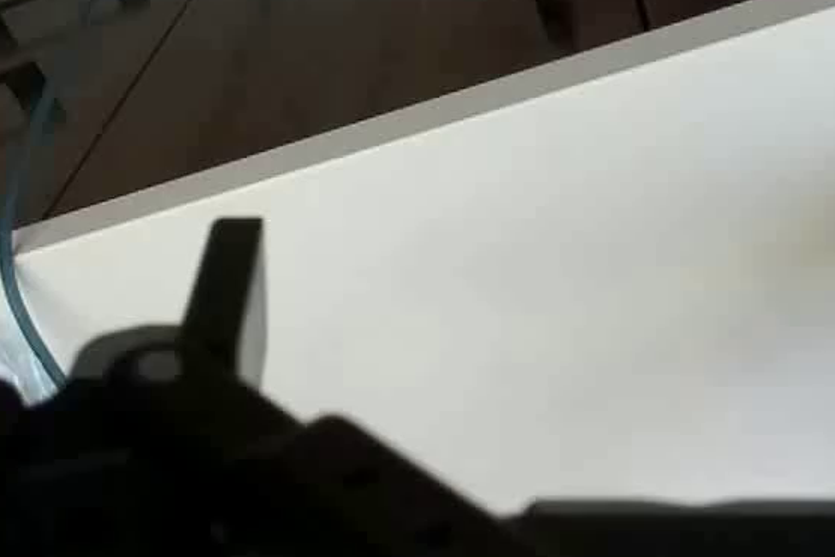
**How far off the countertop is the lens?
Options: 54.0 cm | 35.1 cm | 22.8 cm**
54.0 cm

